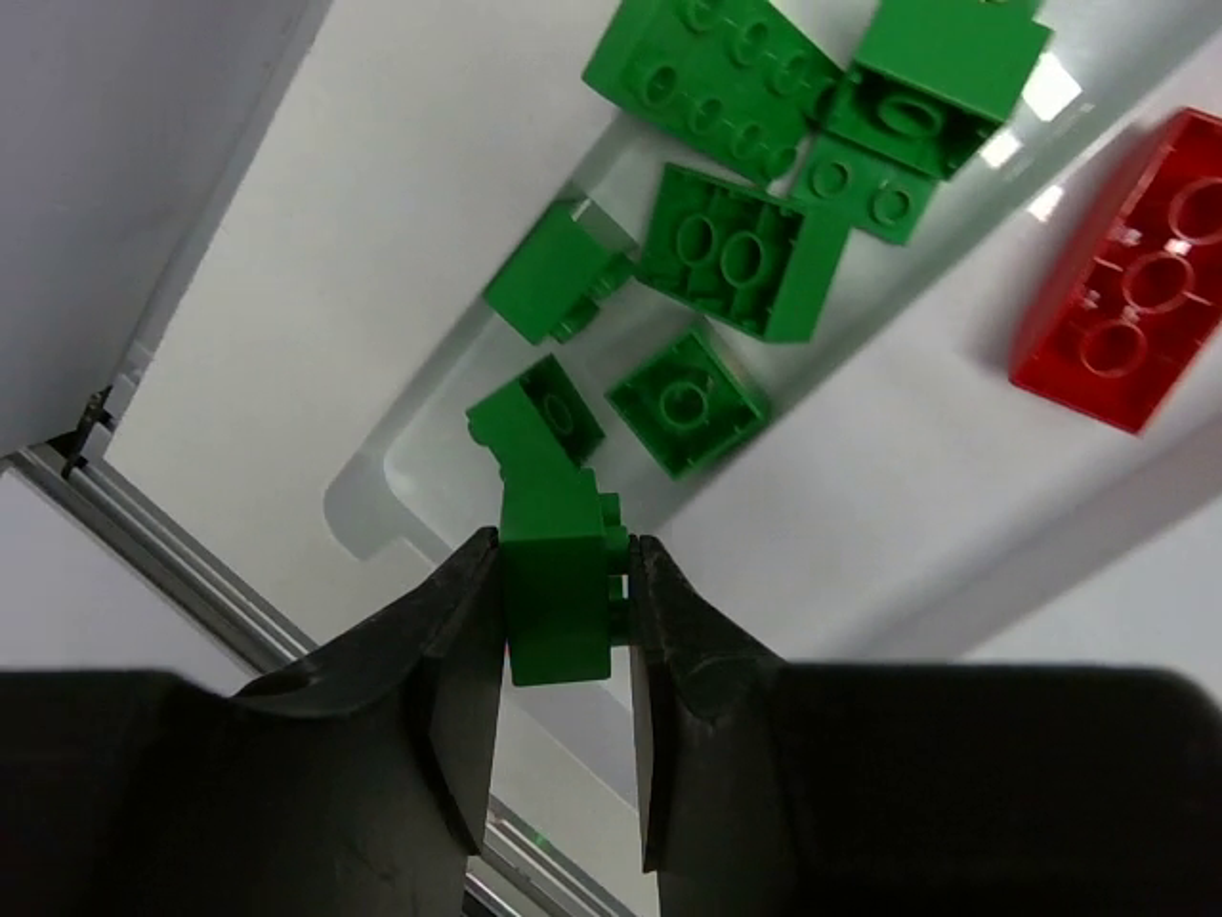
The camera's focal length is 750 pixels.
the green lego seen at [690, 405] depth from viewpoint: 8 in.
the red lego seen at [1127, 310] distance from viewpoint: 7 in.
